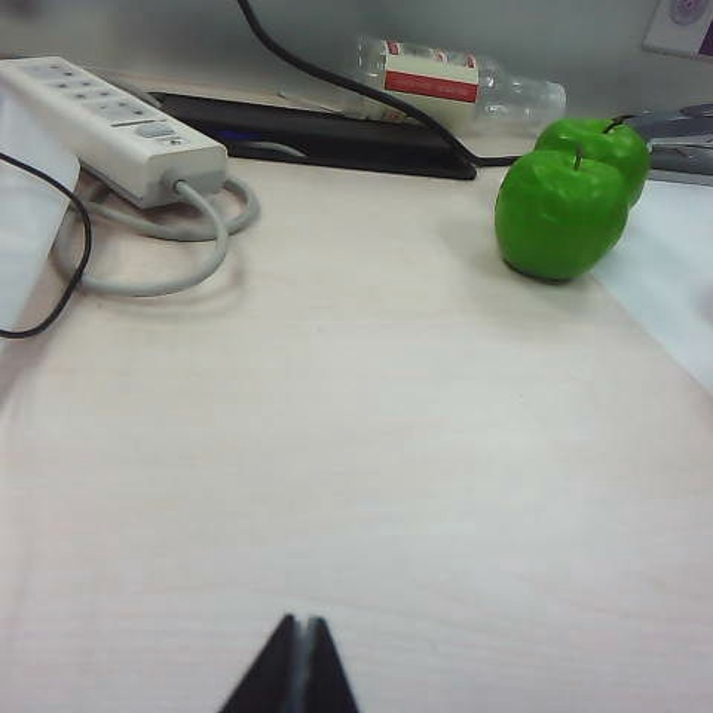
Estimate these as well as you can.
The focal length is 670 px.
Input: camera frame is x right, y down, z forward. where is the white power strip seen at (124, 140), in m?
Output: (-0.140, -0.125, 0.387)
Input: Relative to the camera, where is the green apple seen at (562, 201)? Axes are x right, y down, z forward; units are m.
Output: (0.111, -0.090, 0.389)
